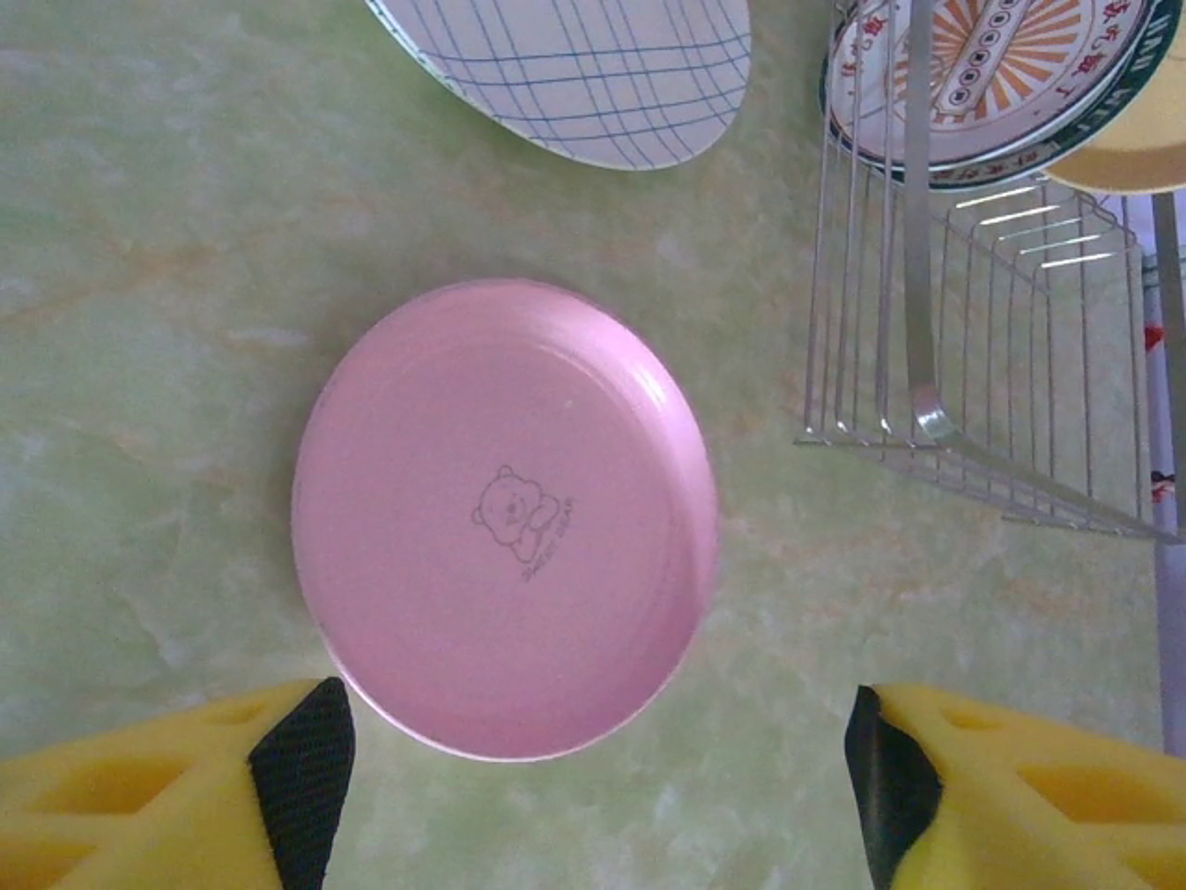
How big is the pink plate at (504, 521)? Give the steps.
True span ≈ 19.5 cm
Opposite edges: (504, 282), (504, 759)
Span in the image = 759 − 282 = 477 px
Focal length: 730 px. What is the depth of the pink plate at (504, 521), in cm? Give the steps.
Depth = focal length × true span ÷ span in the image = 730 × 19.5 ÷ 477 = 29.8 cm
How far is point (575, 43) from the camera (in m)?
0.368
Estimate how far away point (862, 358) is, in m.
0.491
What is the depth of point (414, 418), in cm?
30.0
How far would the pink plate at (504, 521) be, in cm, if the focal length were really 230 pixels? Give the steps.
Depth = focal length × true span ÷ span in the image = 230 × 19.5 ÷ 477 = 9.4 cm
